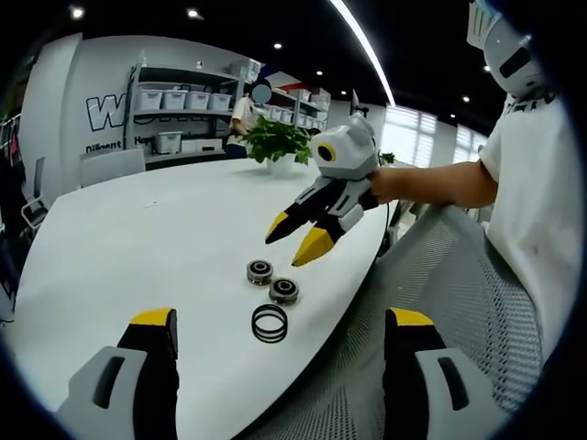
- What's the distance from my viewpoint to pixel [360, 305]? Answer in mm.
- I'd say 289mm.
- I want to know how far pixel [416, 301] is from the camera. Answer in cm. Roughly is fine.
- Roughly 19cm from the viewpoint.
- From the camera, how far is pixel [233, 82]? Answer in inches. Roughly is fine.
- Looks like 85in.
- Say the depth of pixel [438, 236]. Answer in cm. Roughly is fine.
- Pixel [438, 236] sits about 23cm away.
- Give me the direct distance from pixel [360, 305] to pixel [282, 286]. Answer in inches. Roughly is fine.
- My estimate is 6in.
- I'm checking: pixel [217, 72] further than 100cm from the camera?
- yep
